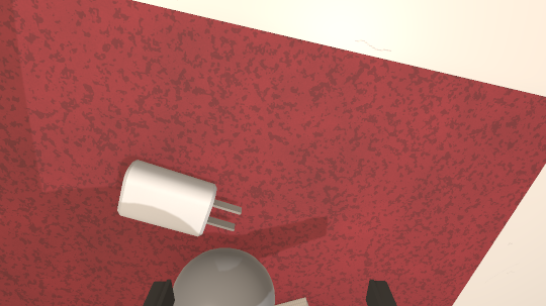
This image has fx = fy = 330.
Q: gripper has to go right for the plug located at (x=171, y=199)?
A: no
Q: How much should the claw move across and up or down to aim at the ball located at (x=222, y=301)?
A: left: 26 mm; down: 14 mm
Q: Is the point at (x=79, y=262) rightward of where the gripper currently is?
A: no
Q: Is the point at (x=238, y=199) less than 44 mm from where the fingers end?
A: no
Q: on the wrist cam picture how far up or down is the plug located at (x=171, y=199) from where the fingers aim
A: up: 31 mm
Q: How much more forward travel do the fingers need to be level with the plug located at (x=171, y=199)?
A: 36 mm
